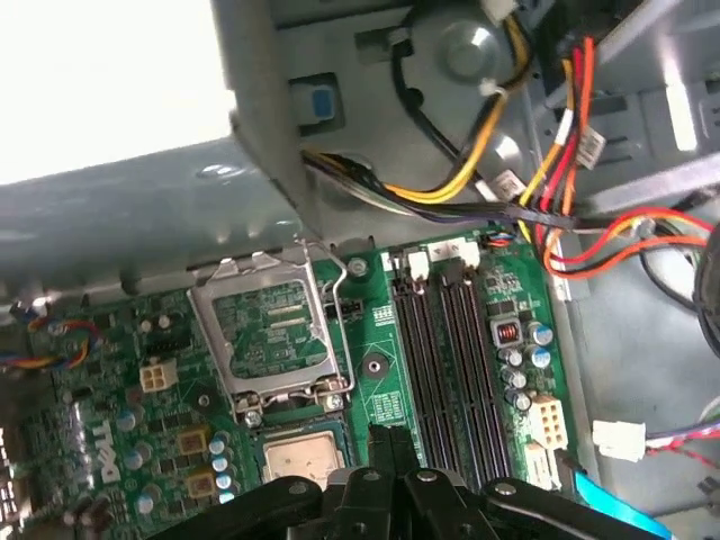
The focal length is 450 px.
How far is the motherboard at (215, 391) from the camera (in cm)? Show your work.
True span ≈ 22.9 cm
Edge pixels: (28, 414), (558, 351)
Span in pixels = √((558 − 28)² + (414 − 351)²) = 534 px
Distance = focal length × true span / span in pixels = 450 × 22.9 / 534 = 19.3 cm
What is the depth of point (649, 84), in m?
0.19
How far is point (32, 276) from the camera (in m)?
0.13
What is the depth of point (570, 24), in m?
0.17
